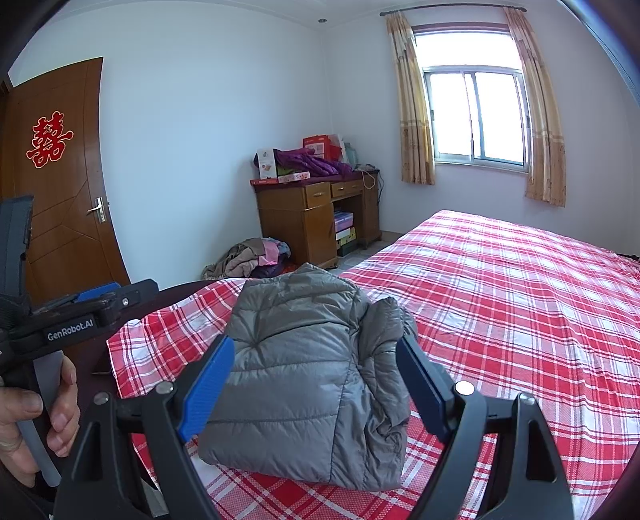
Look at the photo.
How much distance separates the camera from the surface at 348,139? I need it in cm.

Close to 230.4 cm.

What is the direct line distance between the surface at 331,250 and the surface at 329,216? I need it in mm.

285 mm or so.

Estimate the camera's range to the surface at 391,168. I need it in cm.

About 215.2 cm from the camera.

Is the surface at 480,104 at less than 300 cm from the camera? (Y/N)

Y

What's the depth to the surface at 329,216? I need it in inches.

I'd estimate 72.5 in.

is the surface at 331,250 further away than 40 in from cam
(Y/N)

Y

